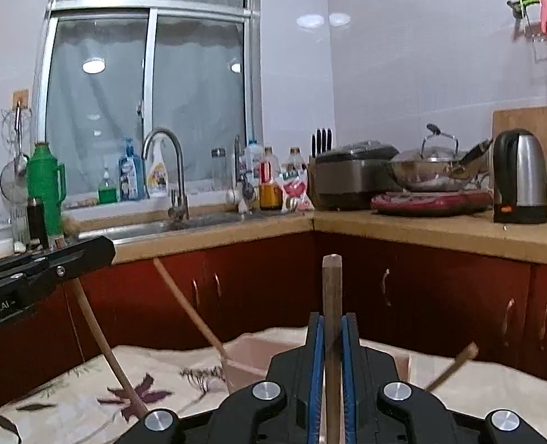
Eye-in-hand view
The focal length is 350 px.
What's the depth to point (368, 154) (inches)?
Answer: Close to 45.6 inches.
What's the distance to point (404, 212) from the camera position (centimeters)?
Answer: The depth is 92.7 centimeters.
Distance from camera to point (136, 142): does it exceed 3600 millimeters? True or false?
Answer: false
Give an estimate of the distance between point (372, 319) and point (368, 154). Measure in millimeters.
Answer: Straight line: 572 millimeters.
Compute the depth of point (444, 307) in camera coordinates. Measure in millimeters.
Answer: Depth: 686 millimeters.
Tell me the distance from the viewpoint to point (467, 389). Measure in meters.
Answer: Depth: 0.418 meters.
